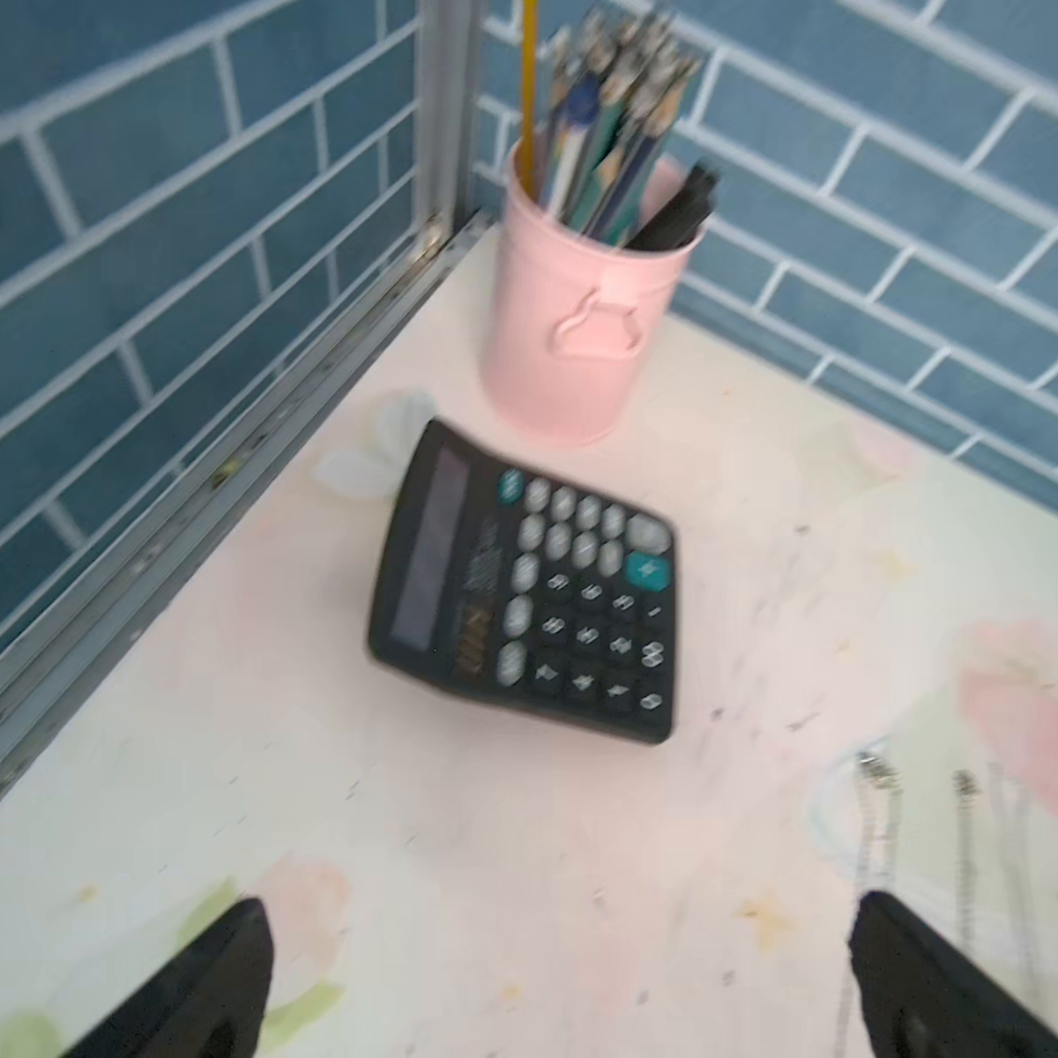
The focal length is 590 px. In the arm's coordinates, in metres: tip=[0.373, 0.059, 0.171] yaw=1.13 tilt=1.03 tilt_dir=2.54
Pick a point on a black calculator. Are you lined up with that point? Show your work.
Black calculator: pixel (531, 596)
Where the gripper would land, going straight down: (455, 930)
Offset right in the image ~ 0.020 m
Offset up in the image ~ 0.123 m
Image right, in the arm's axes = (cos(yaw), sin(yaw)) = (cos(1.13), sin(1.13)) = (0.427, 0.904)
Image up, in the arm's axes = (-sin(yaw), cos(yaw)) = (-0.904, 0.427)
Move = offset right * image right + offset up * image up = 0.020 * (0.427, 0.904) + 0.123 * (-0.904, 0.427) = (-0.103, 0.071) m
New position = tip + move = (0.373, 0.059) + (-0.103, 0.071) = (0.270, 0.130) m
Distance to move = sqrt((-0.103)**2 + 0.071**2) = 0.125 m
Lined up (within 0.02 m)? 0.125 >= 0.02, so no
